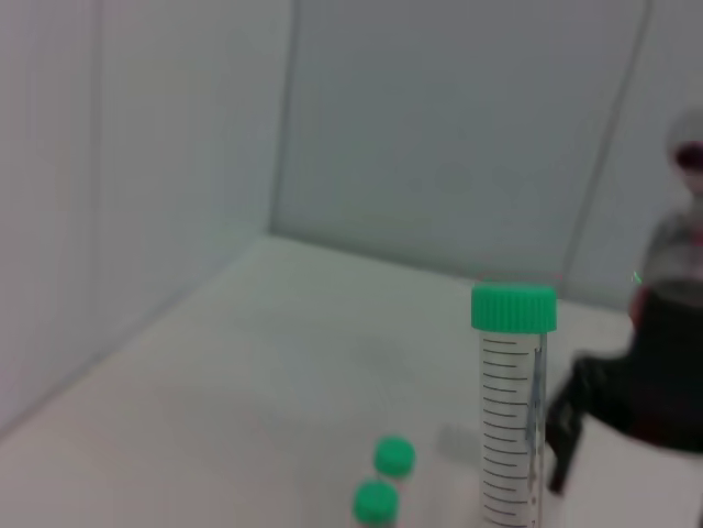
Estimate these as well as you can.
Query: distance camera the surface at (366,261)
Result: Roughly 33.7 inches.
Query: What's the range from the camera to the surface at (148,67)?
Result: Roughly 19.9 inches.
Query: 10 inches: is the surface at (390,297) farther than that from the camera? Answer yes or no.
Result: Yes.
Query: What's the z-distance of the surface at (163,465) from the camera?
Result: Roughly 18.3 inches.
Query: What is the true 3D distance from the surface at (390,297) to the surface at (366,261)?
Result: Roughly 3.9 inches.
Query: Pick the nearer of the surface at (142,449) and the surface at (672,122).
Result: The surface at (142,449).
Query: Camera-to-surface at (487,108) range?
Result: Roughly 30.4 inches.
